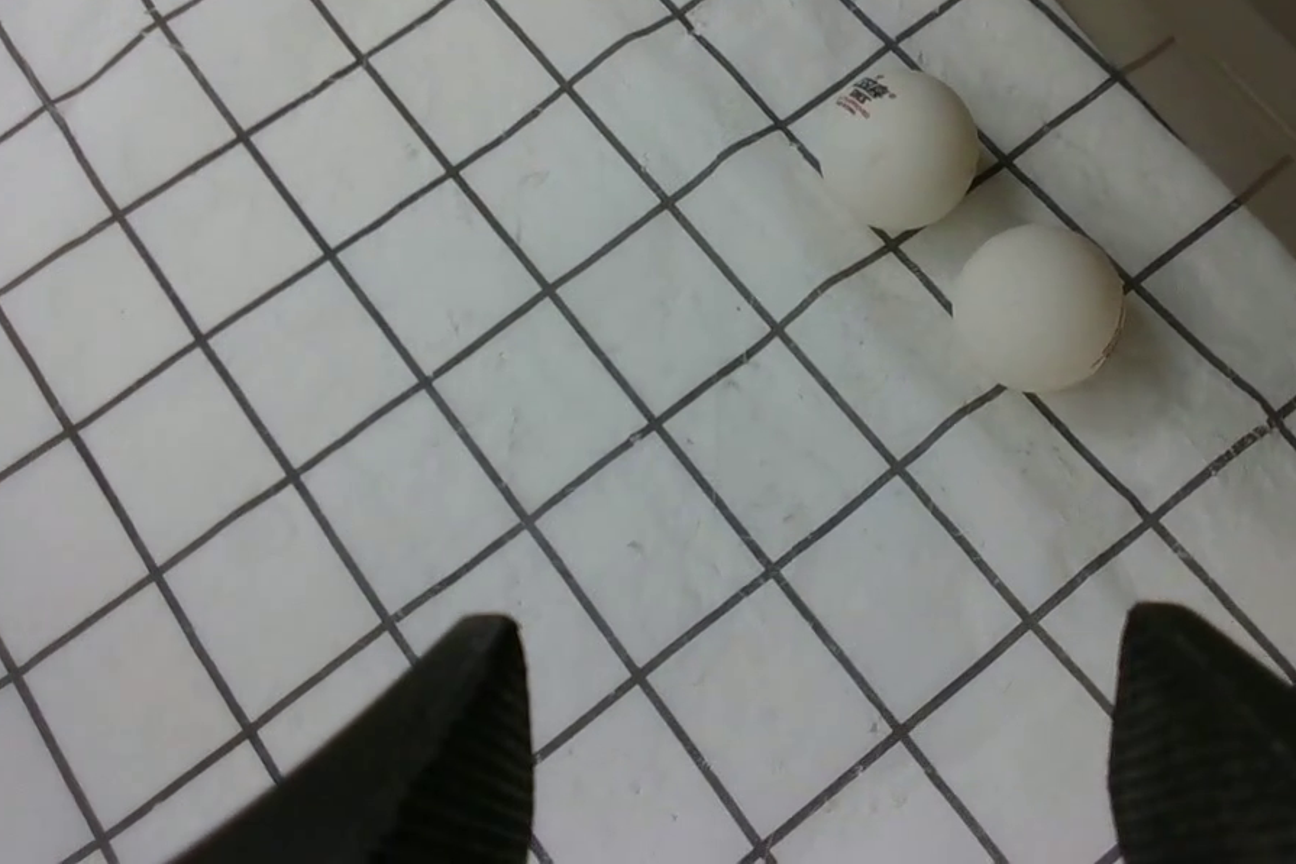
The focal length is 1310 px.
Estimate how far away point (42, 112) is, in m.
0.379
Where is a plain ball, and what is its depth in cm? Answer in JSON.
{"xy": [1038, 297], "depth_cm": 30.0}
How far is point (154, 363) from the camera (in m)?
0.347
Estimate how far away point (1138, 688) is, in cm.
10.8
